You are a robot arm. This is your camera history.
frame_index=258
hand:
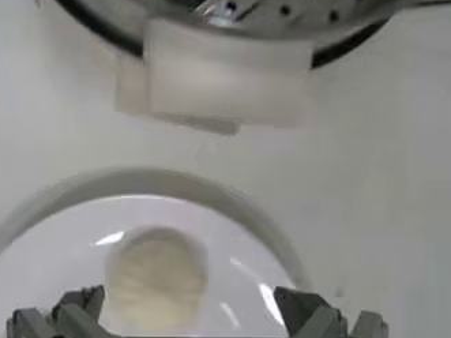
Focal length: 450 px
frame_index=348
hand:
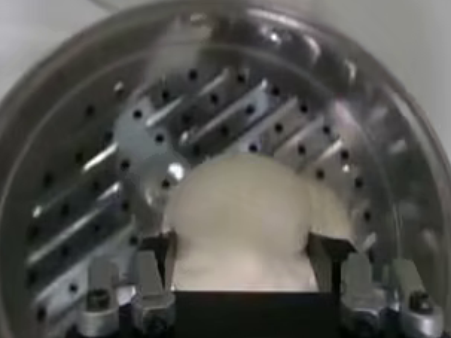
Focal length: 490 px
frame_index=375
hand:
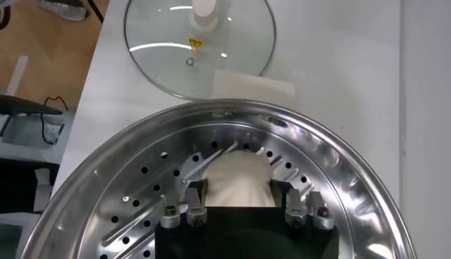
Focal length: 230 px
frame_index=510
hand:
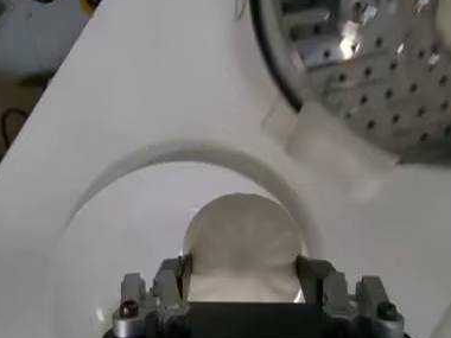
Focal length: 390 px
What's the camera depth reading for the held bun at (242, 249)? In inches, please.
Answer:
roughly 9.1 inches
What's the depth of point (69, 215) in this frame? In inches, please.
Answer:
roughly 18.2 inches
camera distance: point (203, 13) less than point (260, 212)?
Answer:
no
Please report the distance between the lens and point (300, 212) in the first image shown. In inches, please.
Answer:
roughly 17.0 inches
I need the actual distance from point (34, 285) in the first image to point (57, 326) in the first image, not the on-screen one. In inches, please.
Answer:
roughly 8.6 inches
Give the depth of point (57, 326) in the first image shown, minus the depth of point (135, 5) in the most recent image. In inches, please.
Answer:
-11.7 inches
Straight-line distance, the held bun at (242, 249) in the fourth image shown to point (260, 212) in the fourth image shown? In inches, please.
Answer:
roughly 1.0 inches
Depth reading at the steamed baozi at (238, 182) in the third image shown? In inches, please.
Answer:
roughly 8.9 inches
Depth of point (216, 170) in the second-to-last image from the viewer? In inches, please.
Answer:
roughly 9.3 inches
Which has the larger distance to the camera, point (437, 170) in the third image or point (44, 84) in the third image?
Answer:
point (44, 84) in the third image
